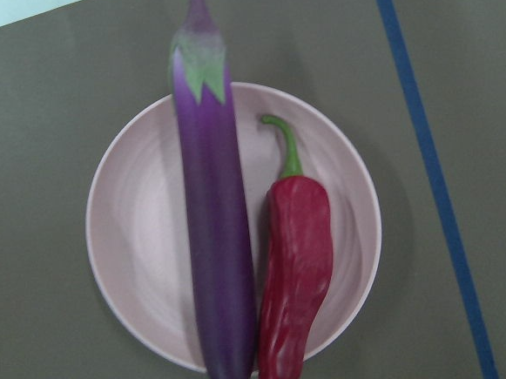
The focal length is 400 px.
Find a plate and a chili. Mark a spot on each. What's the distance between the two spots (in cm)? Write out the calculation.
Plate: at (143, 222), depth ≈ 29.7 cm
Chili: at (298, 282), depth ≈ 26.7 cm
Gap in the image plane ≈ 11.6 cm
Depth gap = 29.7 - 26.7 = 3.0 cm
Straight-line distance = √(gap in the image plane² + depth gap²) = √(11.6² + 3.0²) = 12.0 cm
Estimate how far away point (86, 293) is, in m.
0.309
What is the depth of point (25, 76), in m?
0.314
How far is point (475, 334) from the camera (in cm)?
27.7
